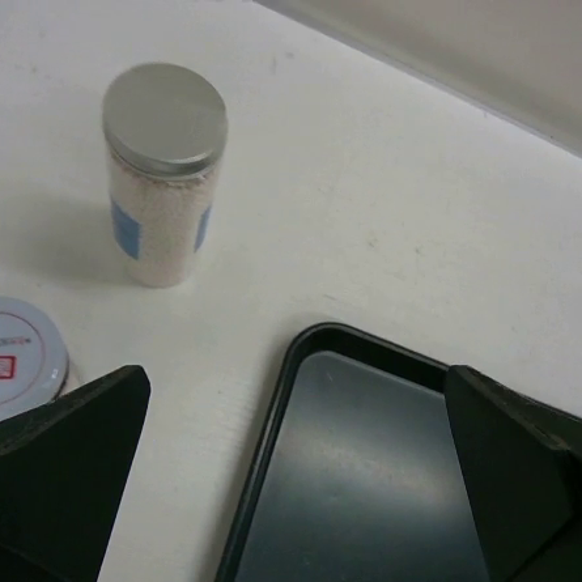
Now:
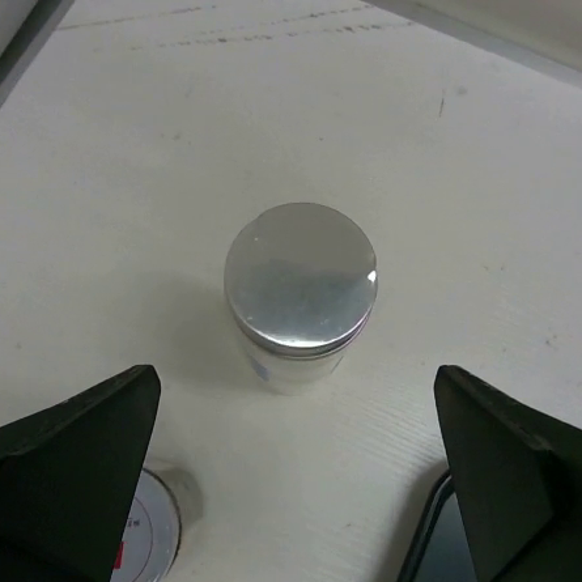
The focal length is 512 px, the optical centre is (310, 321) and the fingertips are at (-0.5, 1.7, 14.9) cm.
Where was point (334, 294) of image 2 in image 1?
[192, 125]
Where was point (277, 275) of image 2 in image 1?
[144, 109]
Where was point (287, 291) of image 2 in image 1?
[153, 120]
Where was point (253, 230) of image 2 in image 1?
[123, 77]
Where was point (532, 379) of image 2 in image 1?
[361, 271]
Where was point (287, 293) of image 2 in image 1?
[153, 122]
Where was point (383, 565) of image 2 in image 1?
[249, 430]
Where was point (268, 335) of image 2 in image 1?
[137, 149]
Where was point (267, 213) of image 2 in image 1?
[136, 68]
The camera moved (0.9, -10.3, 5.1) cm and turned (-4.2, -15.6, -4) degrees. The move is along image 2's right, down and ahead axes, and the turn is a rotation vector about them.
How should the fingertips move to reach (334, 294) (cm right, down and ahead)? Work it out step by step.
Same point in image 1: (192, 125)
Lens distortion: small
Without the rotation = (192, 125) rotated by (4.2, 15.6, 4) degrees = (347, 82)
Parallax in y = 82 − 294 = -212 px
Pixels from centre = 82 − 321 = -239 px
Depth = (focal length × move down − pixels from centre × move ahead) / parallax = (512 × (-10.3) − (-239) × 5.1) / (-212) = (-5273.6 − (-1218.9)) / (-212) = -4054.7 / (-212) = 19.1 cm
Right of the camera = (x − centre x) × depth / focal length = (334 − 310) × 19.1 / 512 = 0.9 cm
Down from the camera = (y − centre y) × depth / focal length = (294 − 321) × 19.1 / 512 = -1.0 cm
From the fingertips = (right, down, depth) − fingertips = (0.9, -1.0, 19.1) − (-0.5, 1.7, 14.9) = (1.4, -2.7, 4.2) cm
Between the fingers? no
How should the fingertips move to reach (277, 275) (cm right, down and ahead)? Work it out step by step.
Same point in image 1: (144, 109)
Lens distortion: small
Without the rotation = (144, 109) rotated by (4.2, 15.6, 4) degrees = (302, 68)
Parallax in y = 68 − 275 = -207 px
Pixels from centre = 68 − 321 = -253 px
Depth = (focal length × move down − pixels from centre × move ahead) / parallax = (512 × (-10.3) − (-253) × 5.1) / (-207) = (-5273.6 − (-1290.3)) / (-207) = -3983.3 / (-207) = 19.2 cm
Right of the camera = (x − centre x) × depth / focal length = (277 − 310) × 19.2 / 512 = -1.2 cm
Down from the camera = (y − centre y) × depth / focal length = (275 − 321) × 19.2 / 512 = -1.7 cm
From the fingertips = (right, down, depth) − fingertips = (-1.2, -1.7, 19.2) − (-0.5, 1.7, 14.9) = (-0.7, -3.4, 4.3) cm
Between the fingers? no
